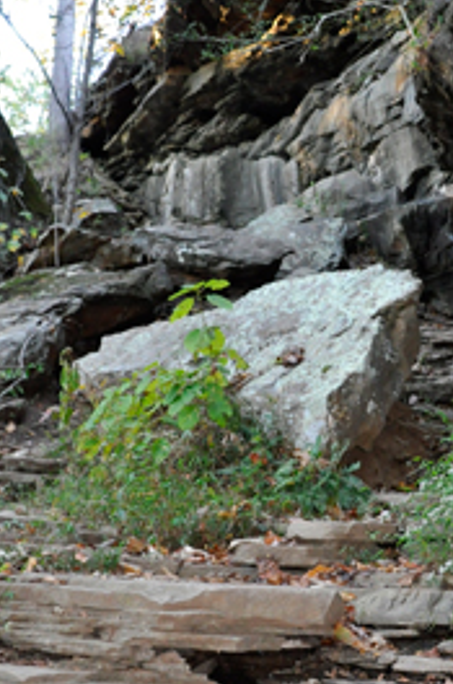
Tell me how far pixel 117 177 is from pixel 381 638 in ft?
43.8

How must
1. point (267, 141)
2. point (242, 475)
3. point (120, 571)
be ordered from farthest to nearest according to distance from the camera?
1. point (267, 141)
2. point (242, 475)
3. point (120, 571)

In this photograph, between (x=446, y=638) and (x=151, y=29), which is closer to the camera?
(x=446, y=638)

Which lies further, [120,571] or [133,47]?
[133,47]

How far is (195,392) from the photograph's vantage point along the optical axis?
6.39 meters

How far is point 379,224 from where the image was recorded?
10955mm

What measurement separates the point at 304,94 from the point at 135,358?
7774 mm

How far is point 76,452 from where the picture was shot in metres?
7.13

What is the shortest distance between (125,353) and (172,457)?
5.70 feet

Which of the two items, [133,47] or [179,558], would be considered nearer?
[179,558]

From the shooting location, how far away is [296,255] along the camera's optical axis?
10925 mm

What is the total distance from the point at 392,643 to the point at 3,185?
28.7 ft

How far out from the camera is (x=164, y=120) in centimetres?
1589

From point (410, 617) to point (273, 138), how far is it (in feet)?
35.3

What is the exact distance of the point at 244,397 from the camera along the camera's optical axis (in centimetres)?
678

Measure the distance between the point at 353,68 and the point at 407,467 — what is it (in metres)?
7.82

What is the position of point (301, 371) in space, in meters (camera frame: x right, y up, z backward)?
(0.55, -0.21, -6.80)

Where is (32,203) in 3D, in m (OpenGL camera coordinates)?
(-2.40, 1.73, -12.14)

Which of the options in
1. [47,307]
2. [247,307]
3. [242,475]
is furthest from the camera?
[47,307]

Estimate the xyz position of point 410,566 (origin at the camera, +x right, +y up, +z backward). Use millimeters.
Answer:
(965, -1174, -4902)

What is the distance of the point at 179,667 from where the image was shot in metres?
4.08

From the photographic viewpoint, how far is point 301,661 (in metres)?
4.19

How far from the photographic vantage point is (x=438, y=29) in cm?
850
